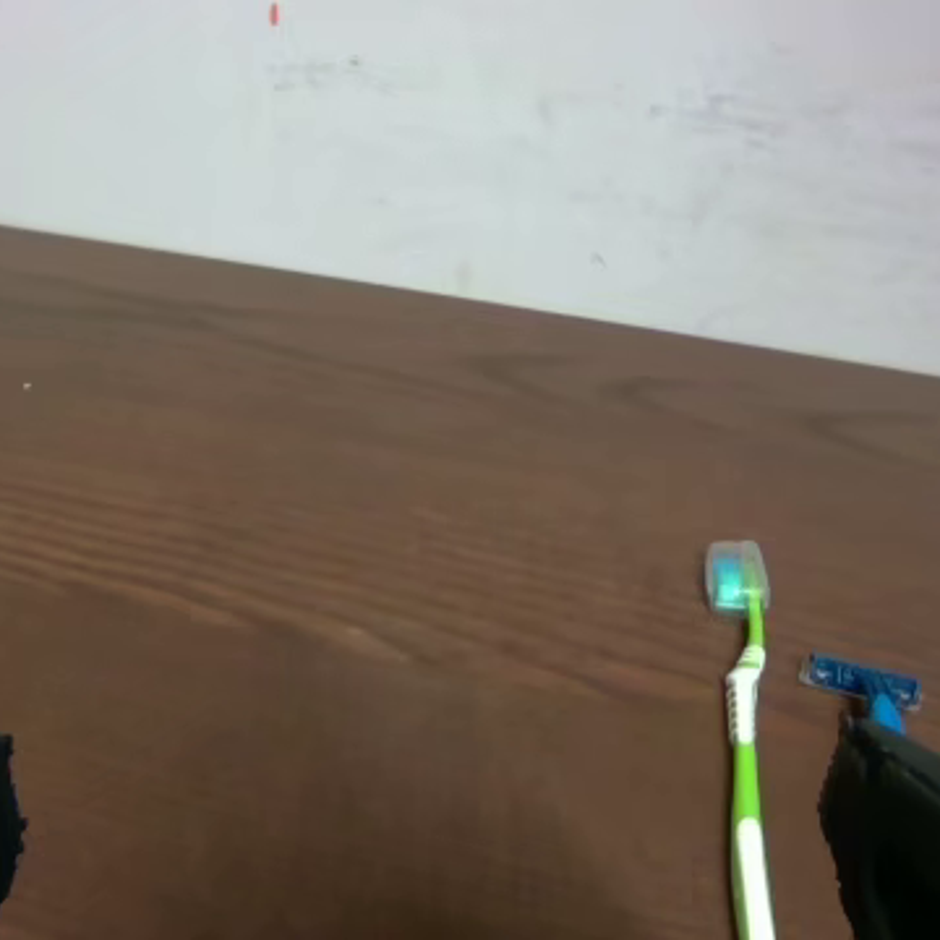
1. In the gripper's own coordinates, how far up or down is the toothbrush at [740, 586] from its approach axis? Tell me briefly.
Move the gripper 127 millimeters down.
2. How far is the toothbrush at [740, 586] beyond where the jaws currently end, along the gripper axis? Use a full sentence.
The axial distance from the jaws to the toothbrush at [740, 586] is 228 millimeters.
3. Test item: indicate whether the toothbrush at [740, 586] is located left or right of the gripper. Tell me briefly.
The toothbrush at [740, 586] lies to the gripper's right.
